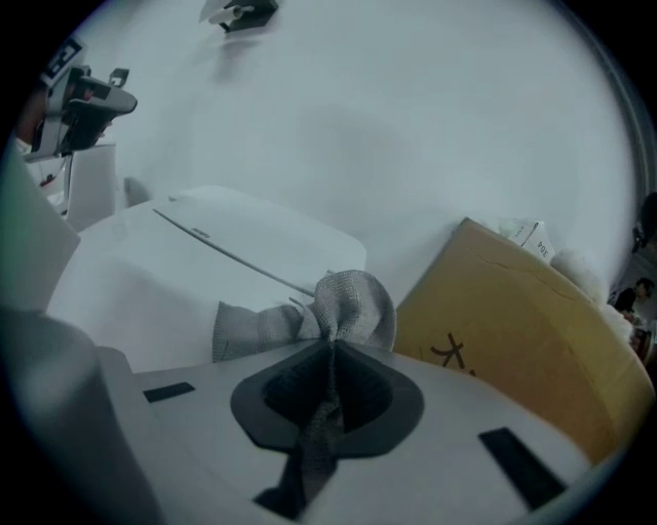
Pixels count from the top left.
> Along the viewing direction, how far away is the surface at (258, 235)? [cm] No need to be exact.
20 cm
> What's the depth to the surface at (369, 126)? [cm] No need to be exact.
29 cm
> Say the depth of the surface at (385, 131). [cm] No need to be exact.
29 cm
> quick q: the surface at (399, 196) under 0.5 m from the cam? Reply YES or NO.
YES
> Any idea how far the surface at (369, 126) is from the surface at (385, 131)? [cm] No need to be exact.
4 cm
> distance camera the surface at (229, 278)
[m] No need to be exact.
0.14 m
